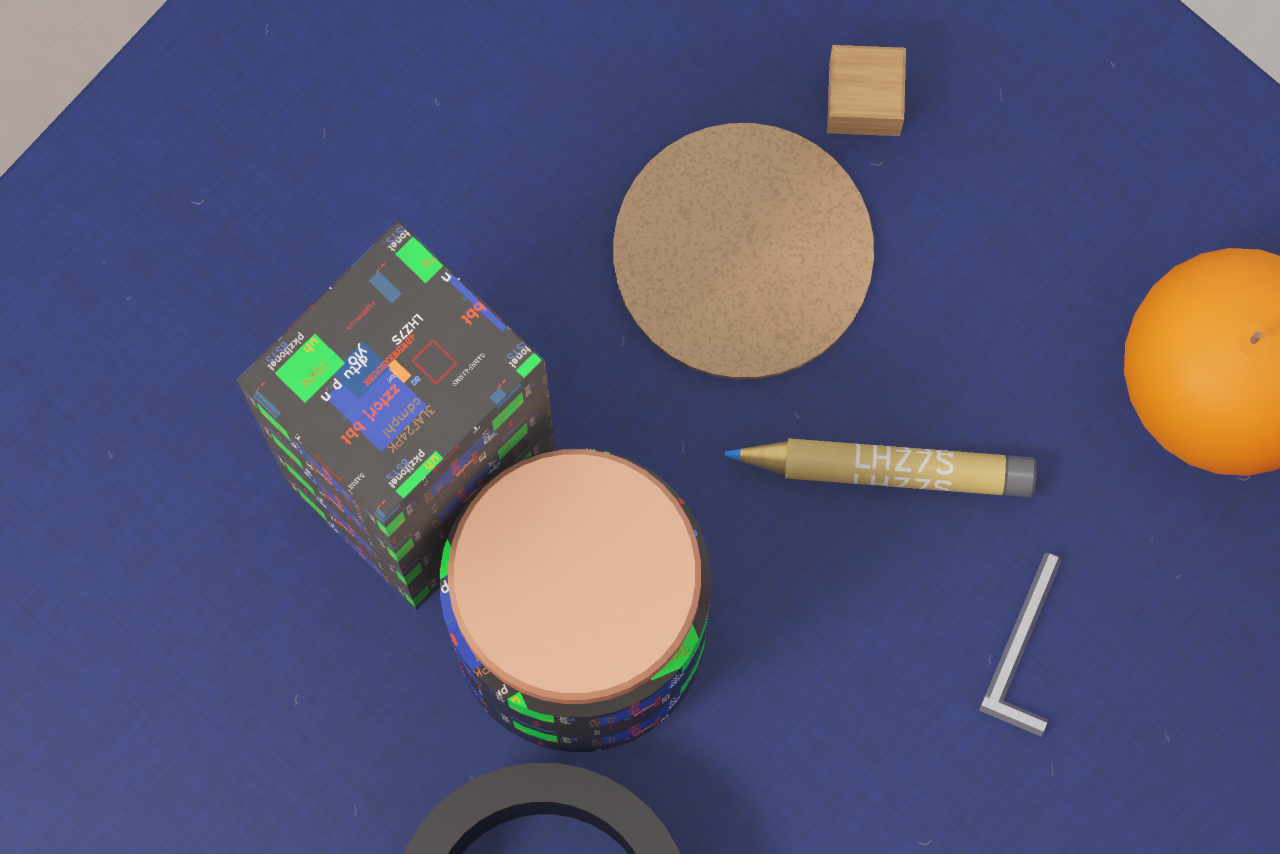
- the depth at the cube seen at x=866, y=90 in meters? Leave out the unit.
= 1.52
- From where this photo was taken, how far away is the jar seen at x=577, y=598 in meters? Leave out the unit.
= 1.37
- Pixel x=42, y=602 vs pixel x=1252, y=54: is the first one farther from the camera? Write 1 for yes and 0 for no.
= 0
- Range to the box seen at x=398, y=406 in meters? Leave out the unit.
= 1.32
- Report the depth value at pixel x=393, y=524. Use meters. Leave out the unit.
= 1.33
- Let me check the distance from pixel x=481, y=544 to the hex key seen at x=1016, y=651. Use meters. Leave out the unit.
= 0.23
- Depth reading at pixel x=1259, y=515 in meters? Leave out the unit.
= 1.52
- Depth of the hex key seen at x=1016, y=651 from the viewer in meters? Leave out the unit.
= 1.50
